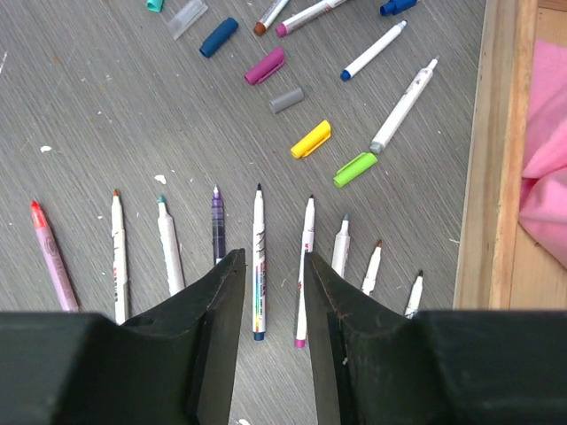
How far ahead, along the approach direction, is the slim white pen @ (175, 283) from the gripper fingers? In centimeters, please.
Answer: Around 6.3 centimeters to go.
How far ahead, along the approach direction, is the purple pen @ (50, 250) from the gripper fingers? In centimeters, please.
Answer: Around 8.3 centimeters to go.
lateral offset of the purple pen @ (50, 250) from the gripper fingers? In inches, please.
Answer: For the purple pen @ (50, 250): 7.6 inches to the left.
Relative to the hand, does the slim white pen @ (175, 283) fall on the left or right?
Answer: Should be left.
